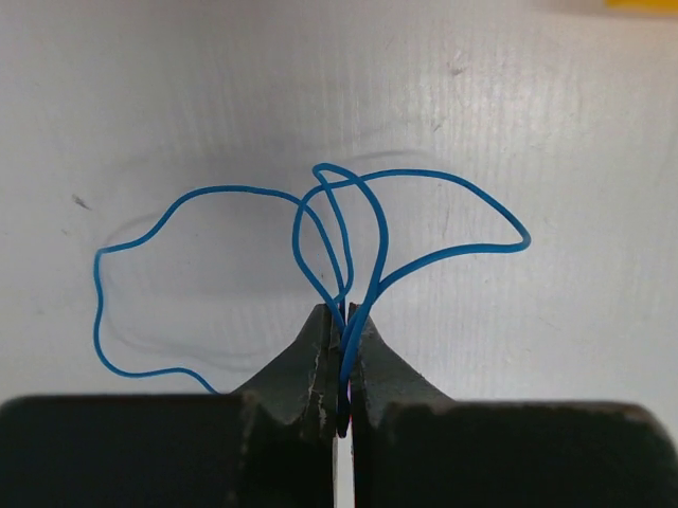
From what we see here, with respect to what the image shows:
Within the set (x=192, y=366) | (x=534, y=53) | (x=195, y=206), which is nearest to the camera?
(x=534, y=53)

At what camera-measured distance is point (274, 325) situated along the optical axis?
185 millimetres

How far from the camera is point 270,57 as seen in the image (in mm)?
148

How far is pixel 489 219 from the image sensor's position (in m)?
0.164

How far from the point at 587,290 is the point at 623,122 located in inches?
2.47

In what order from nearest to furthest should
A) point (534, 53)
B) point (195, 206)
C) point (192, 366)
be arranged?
point (534, 53)
point (195, 206)
point (192, 366)

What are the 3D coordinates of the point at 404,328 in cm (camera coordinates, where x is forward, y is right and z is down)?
(18.2, 2.6, 3.0)

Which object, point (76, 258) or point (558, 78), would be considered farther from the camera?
point (76, 258)

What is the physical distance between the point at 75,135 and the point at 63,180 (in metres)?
0.018

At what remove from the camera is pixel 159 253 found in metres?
0.175

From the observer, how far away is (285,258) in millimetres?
174

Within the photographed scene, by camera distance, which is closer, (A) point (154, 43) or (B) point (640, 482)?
(B) point (640, 482)

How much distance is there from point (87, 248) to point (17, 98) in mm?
56

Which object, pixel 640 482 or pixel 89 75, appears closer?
pixel 640 482

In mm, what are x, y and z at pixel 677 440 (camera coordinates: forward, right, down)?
(197, 152, 84)

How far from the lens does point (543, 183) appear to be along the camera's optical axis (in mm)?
158

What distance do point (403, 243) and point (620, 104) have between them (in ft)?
0.283

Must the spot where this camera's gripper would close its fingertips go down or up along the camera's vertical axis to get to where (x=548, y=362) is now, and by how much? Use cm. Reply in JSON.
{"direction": "down", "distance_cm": 2.4}

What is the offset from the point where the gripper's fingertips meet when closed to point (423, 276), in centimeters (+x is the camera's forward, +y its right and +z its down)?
(2.5, 3.1, -1.3)

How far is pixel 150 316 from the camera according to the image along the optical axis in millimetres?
186

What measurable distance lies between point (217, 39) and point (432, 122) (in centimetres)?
7.5

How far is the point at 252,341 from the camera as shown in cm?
18.8

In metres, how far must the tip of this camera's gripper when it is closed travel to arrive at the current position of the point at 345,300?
0.029

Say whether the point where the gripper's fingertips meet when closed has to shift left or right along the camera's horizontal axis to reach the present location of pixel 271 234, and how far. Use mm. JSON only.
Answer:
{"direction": "left", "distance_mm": 26}

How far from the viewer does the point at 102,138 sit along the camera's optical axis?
0.160m

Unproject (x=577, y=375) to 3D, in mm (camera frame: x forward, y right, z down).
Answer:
(187, 100, 51)

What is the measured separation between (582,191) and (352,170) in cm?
8.2
